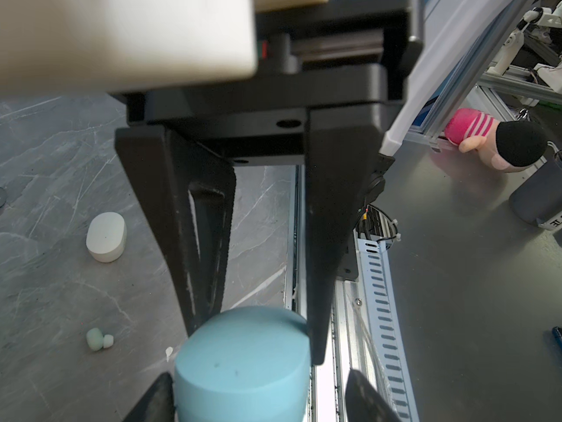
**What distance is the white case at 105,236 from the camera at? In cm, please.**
~33.5 cm

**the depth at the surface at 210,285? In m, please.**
~0.120 m

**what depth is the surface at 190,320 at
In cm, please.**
~10.4 cm

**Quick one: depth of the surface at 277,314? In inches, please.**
~4.3 in

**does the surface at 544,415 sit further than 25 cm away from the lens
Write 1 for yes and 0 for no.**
1

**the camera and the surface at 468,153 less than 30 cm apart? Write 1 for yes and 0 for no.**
0

